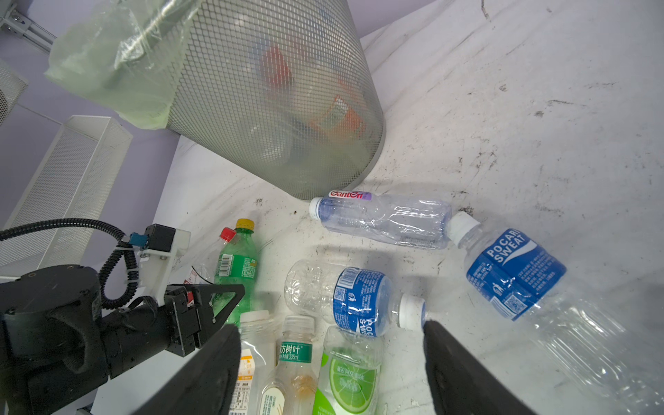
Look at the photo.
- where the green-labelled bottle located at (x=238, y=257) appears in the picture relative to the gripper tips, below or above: above
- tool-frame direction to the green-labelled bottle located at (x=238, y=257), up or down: down
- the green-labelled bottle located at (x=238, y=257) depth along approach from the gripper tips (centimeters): 23.4
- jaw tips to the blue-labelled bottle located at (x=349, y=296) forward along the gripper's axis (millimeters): 114
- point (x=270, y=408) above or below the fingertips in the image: below
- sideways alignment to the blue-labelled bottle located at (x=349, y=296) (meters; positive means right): 0.024
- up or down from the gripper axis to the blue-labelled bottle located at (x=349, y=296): down
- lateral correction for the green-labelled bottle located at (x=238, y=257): left
